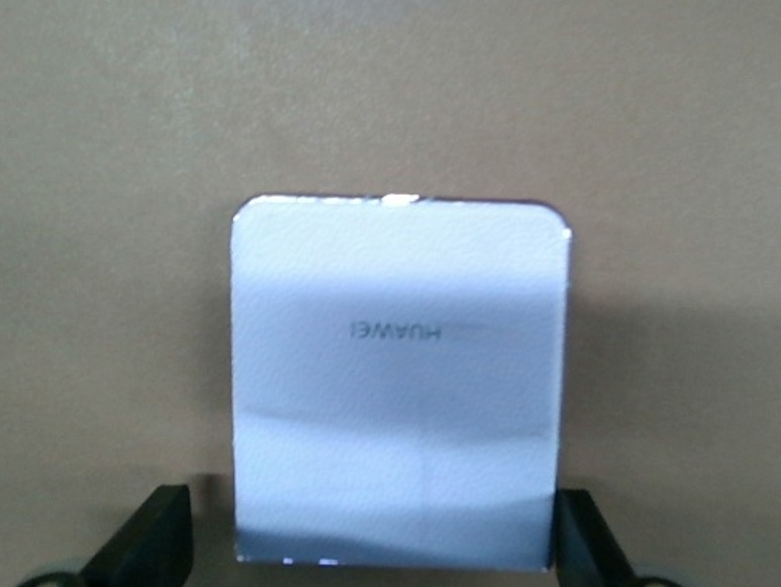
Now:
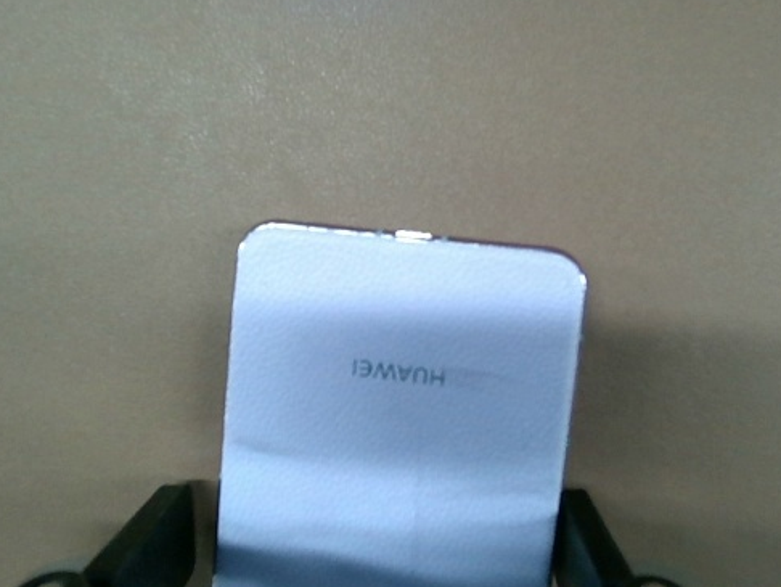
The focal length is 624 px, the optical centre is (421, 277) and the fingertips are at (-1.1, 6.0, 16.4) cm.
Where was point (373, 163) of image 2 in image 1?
[357, 121]
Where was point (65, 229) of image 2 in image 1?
[53, 186]
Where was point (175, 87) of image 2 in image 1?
[160, 45]
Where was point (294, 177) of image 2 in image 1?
[279, 135]
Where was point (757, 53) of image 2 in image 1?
[731, 13]
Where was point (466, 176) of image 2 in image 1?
[447, 133]
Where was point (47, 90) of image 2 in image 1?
[32, 48]
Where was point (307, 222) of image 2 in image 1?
[297, 193]
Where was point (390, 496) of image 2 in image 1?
[396, 449]
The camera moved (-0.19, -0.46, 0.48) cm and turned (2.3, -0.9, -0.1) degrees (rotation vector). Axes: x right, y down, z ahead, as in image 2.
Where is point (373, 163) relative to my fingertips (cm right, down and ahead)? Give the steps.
Same point in image 1: (357, 121)
Lens distortion: small
With the camera's turn undone = (357, 121) rotated by (-2.3, 0.9, 0.1) degrees = (368, 147)
Parallax in y = 147 - 163 = -16 px
Pixels from centre = 147 - 277 = -130 px
Depth = (focal length · move down - pixels from centre · move ahead) / parallax = (624 · (-0.46) - (-130) · 0.48) / (-16) = (-287.04 - (-62.4)) / (-16) = -224.64 / (-16) = 14.0 cm
Right of the camera = (x - centre x) · depth / focal length = (373 - 421) · 14.0 / 624 = -1.1 cm
Down from the camera = (y - centre y) · depth / focal length = (163 - 277) · 14.0 / 624 = -2.6 cm
Offset = (right, down, depth) - fingertips = (-1.1, -2.6, 14.0) - (-1.1, 6.0, 16.4) = (0.0, -8.6, -2.4) cm
If I closed now, would that point be between the fingertips? no
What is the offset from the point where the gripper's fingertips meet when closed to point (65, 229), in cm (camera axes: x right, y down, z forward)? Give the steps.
Same point in image 1: (53, 186)
Lens distortion: small
With the camera's turn undone = (53, 186) rotated by (-2.3, 0.9, 0.1) degrees = (68, 212)
Parallax in y = 212 - 229 = -17 px
Pixels from centre = 212 - 277 = -65 px
Depth = (focal length · move down - pixels from centre · move ahead) / parallax = (624 · (-0.46) - (-65) · 0.48) / (-17) = (-287.04 - (-31.2)) / (-17) = -255.84 / (-17) = 15.0 cm
Right of the camera = (x - centre x) · depth / focal length = (65 - 421) · 15.0 / 624 = -8.6 cm
Down from the camera = (y - centre y) · depth / focal length = (229 - 277) · 15.0 / 624 = -1.2 cm
Offset = (right, down, depth) - fingertips = (-8.6, -1.2, 15.0) - (-1.1, 6.0, 16.4) = (-7.5, -7.2, -1.4) cm
If I closed now, would that point be between the fingertips? no
